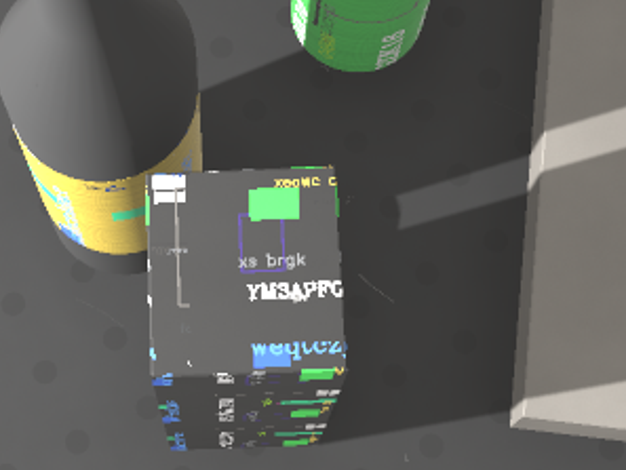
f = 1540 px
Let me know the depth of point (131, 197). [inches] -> roughly 24.6 inches
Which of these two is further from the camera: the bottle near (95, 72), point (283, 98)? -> point (283, 98)
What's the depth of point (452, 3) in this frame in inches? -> roughly 31.1 inches
